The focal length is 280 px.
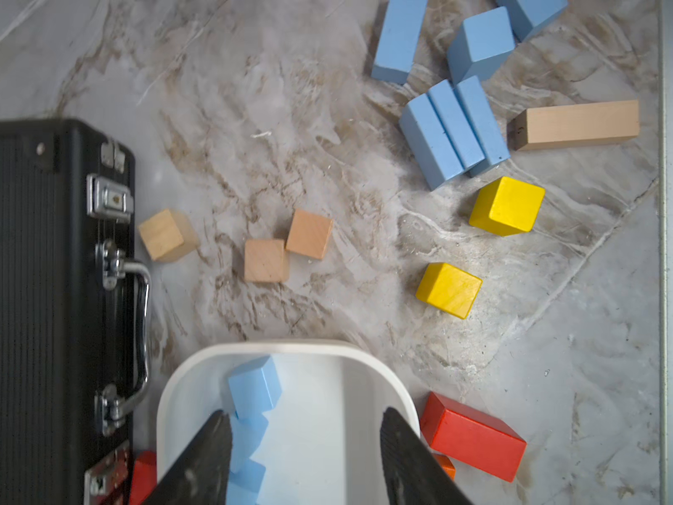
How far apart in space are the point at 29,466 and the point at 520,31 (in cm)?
46.3

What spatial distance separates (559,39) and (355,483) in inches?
14.38

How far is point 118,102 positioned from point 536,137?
1.139 feet

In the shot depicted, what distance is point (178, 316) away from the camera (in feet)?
0.757

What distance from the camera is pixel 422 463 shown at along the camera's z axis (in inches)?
2.74

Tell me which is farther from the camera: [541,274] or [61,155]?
[541,274]

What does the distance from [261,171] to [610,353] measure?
0.304 meters

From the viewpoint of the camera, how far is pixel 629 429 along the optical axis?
23.4 cm

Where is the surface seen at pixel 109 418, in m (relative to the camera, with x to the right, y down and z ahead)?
(-0.166, 0.114, 0.187)

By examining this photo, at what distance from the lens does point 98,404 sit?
18.2cm

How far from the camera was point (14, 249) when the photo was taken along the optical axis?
0.560 ft

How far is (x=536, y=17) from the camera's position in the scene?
23.2cm

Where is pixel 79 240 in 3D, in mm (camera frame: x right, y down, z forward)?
(-175, -8, 174)

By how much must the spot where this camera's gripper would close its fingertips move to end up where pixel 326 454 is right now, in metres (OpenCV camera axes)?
(0.001, 0.099, 0.130)

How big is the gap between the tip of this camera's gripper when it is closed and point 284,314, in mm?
143

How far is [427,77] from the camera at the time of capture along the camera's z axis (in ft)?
0.803

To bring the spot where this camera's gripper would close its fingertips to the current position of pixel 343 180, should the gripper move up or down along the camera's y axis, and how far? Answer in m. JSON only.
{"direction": "up", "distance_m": 0.108}

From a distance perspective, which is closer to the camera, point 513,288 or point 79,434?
point 79,434

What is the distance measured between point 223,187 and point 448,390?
0.242 m

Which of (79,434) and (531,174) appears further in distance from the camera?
(531,174)

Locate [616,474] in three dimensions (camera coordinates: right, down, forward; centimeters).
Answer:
(20.9, 15.7, 23.3)

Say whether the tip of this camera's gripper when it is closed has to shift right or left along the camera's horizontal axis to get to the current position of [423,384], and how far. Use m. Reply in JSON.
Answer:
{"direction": "right", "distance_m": 0.078}

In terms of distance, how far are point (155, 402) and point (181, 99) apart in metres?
0.250

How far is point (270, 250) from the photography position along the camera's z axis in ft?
0.674

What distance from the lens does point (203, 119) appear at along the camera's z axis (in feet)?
0.785
